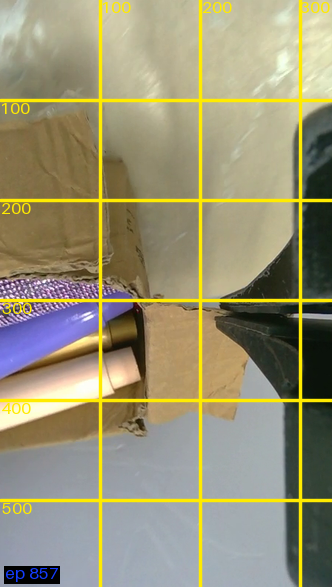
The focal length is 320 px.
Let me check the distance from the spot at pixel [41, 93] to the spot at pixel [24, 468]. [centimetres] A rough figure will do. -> 27
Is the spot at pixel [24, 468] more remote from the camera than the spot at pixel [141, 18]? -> Yes.
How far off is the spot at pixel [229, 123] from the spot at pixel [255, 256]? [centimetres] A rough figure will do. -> 12
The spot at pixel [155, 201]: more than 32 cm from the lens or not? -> No.
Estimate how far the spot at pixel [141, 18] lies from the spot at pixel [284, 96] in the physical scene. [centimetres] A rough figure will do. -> 10
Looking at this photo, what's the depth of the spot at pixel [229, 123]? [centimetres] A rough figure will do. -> 21
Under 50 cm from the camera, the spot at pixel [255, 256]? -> Yes.
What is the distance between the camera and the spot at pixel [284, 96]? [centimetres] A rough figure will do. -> 21
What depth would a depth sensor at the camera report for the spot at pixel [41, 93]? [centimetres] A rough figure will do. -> 19
